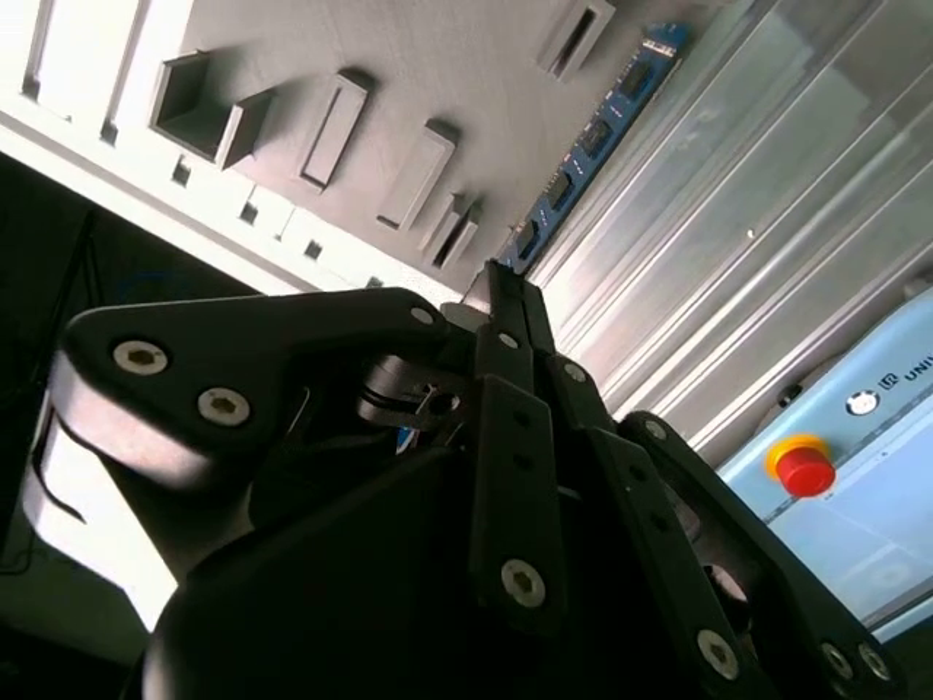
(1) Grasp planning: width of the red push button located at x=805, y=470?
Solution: 27 mm, roughly.
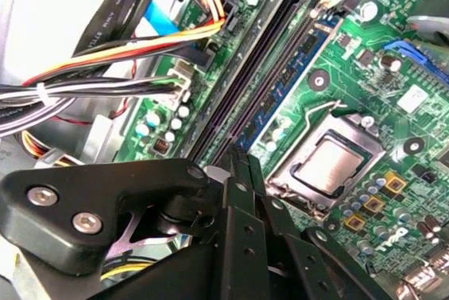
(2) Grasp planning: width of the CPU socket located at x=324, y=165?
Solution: 65 mm, roughly.
